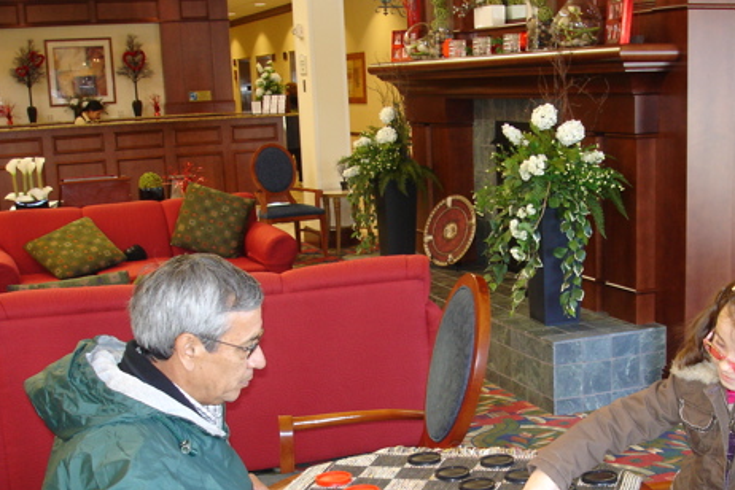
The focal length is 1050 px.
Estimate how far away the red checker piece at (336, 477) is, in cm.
225.6
